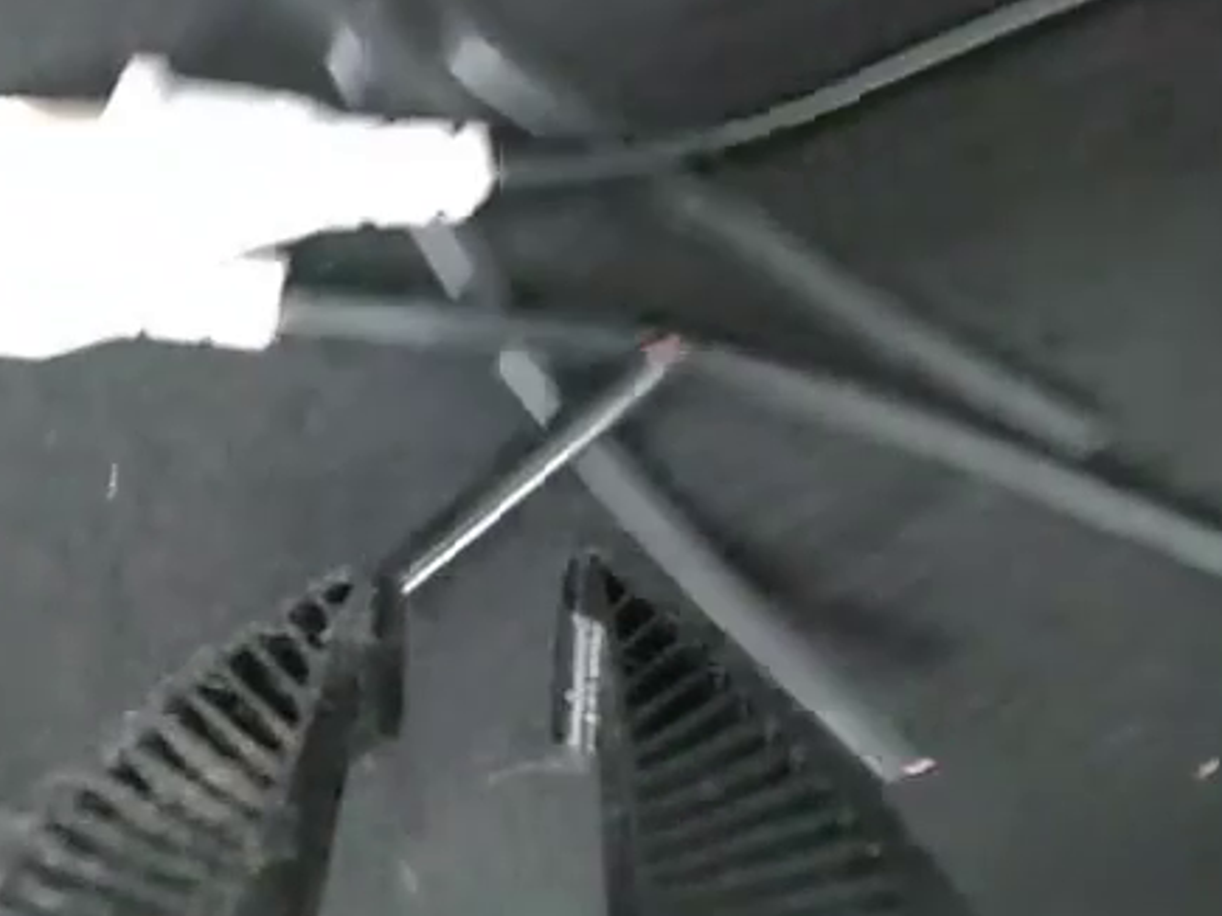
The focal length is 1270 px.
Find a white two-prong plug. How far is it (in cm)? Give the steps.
Pixel: (139, 245)
Opposite edges: (137, 60), (154, 338)
Apparent size = √((154 − 137)² + (338 − 60)²) = 279 px
True size ≈ 3.1 cm
Distance from the camera = focal length × true size ÷ apparent size = 1270 × 3.1 ÷ 279 = 14.1 cm
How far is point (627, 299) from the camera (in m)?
0.14
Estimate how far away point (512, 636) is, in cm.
16.4
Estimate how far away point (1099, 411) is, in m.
0.14
